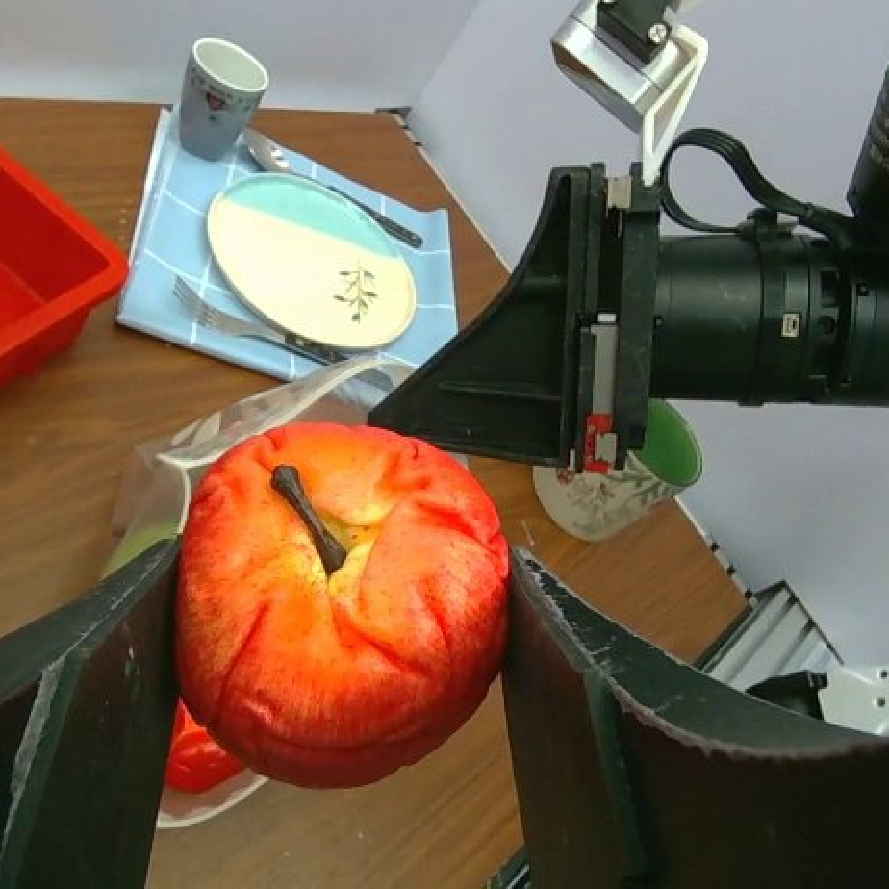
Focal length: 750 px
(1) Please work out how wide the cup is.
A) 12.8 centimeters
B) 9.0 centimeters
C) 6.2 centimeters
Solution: C
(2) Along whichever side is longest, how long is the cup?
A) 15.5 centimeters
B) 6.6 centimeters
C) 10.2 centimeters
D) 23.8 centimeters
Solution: C
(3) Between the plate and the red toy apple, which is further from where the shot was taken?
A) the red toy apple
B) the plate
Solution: B
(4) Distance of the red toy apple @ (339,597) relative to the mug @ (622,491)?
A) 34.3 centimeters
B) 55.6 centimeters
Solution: B
